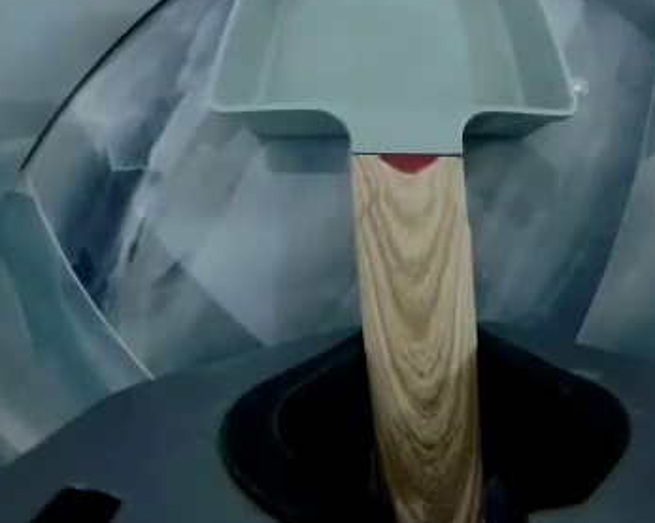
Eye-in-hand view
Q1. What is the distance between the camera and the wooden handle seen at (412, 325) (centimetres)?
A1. 8.9

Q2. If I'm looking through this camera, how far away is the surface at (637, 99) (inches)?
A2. 3.9

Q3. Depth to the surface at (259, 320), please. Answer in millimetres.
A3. 137

